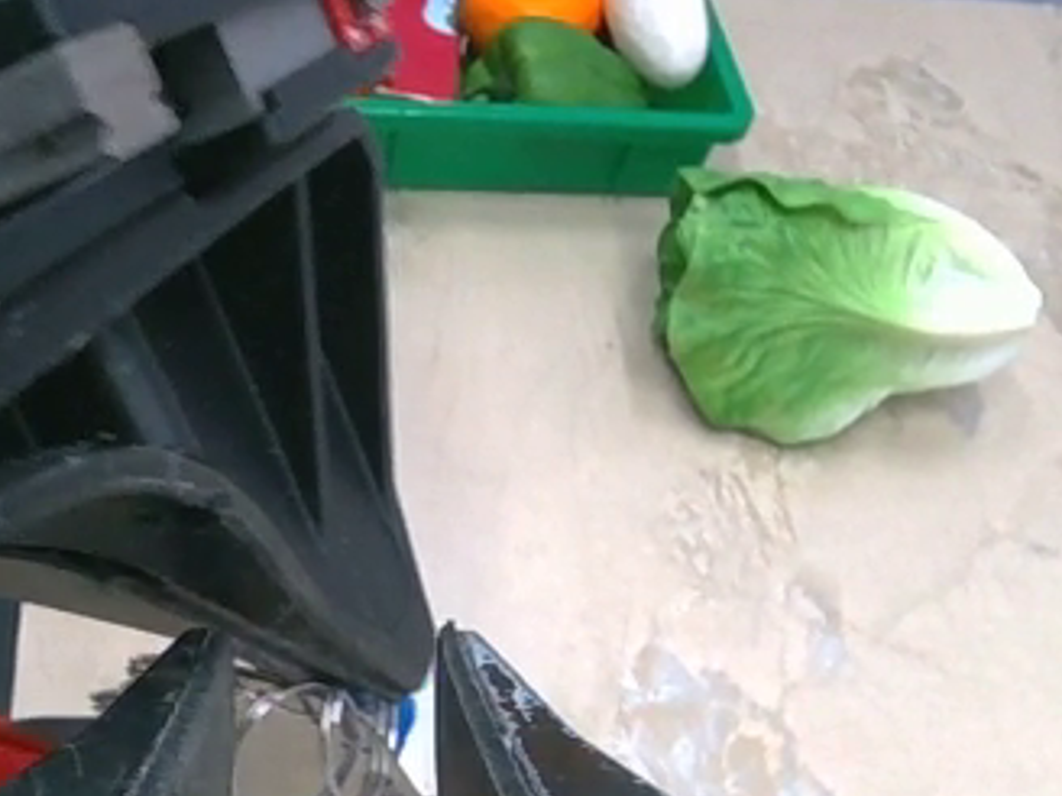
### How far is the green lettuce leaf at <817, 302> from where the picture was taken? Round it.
Around 57 cm

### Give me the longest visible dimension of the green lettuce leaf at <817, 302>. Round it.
Around 17 cm

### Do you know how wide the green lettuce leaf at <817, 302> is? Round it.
Around 11 cm

